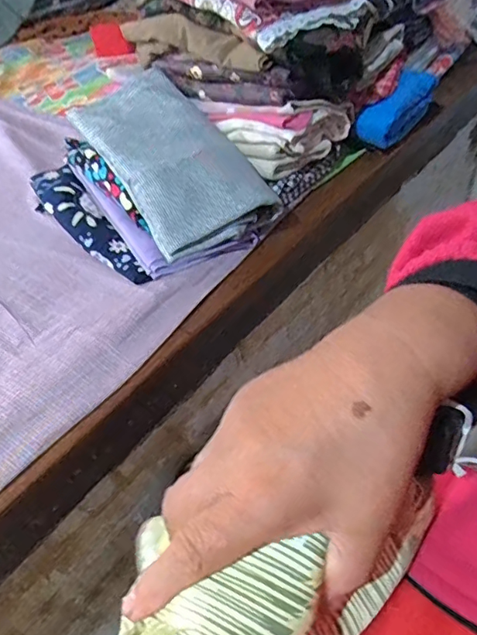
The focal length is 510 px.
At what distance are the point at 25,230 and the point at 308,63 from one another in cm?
43.1

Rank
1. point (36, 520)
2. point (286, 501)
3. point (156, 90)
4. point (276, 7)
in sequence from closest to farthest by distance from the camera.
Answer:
point (286, 501) < point (36, 520) < point (276, 7) < point (156, 90)

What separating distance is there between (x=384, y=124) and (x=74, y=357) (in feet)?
1.933

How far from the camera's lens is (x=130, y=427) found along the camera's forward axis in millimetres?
566

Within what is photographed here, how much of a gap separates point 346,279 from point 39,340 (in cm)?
61.1

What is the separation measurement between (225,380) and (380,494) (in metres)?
0.583

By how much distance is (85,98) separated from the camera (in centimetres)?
108.7

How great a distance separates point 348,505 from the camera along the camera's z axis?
205 millimetres

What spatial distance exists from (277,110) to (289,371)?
51.3 centimetres

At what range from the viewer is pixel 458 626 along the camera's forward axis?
8.72 inches

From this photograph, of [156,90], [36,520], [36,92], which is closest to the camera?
[36,520]

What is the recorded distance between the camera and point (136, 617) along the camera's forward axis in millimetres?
217

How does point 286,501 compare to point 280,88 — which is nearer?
point 286,501

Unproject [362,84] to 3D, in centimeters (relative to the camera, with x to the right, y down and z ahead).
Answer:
(18.3, -34.1, 77.1)

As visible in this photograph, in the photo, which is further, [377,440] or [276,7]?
[276,7]

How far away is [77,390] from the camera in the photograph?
1.666ft

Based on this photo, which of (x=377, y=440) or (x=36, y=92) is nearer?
(x=377, y=440)

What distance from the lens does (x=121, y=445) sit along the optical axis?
1.845ft

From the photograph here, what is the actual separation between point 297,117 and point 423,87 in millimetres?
319

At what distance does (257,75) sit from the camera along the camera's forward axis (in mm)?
687

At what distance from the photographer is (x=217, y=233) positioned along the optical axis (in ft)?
1.999

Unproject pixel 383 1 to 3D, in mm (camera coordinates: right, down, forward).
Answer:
(223, -481, 807)

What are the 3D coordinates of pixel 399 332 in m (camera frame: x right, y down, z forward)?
(0.072, 0.007, 0.224)
